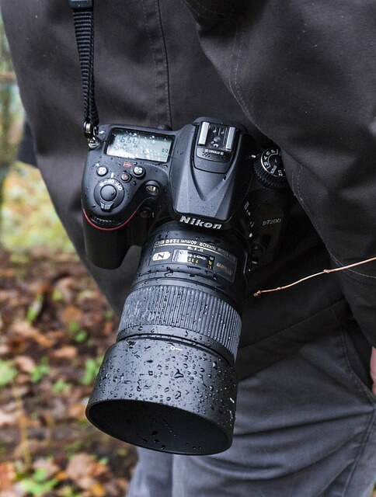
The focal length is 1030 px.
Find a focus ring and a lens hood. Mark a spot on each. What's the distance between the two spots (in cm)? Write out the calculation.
Focus ring: pixel (182, 313), depth ≈ 61.1 cm
Lens hood: pixel (165, 396), depth ≈ 57.5 cm
Difference in the image plane ≈ 4.5 cm
Depth difference = 61.1 − 57.5 = 3.6 cm
Straight-line distance = √(difference in the image plane² + depth difference²) = √(4.5² + 3.6²) = 5.8 cm
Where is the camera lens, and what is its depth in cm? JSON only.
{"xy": [177, 346], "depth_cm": 59.5}
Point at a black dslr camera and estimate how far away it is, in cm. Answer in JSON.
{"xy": [179, 273], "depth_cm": 63.0}
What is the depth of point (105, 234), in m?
0.67
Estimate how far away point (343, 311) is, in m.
0.68
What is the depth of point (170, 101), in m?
0.68
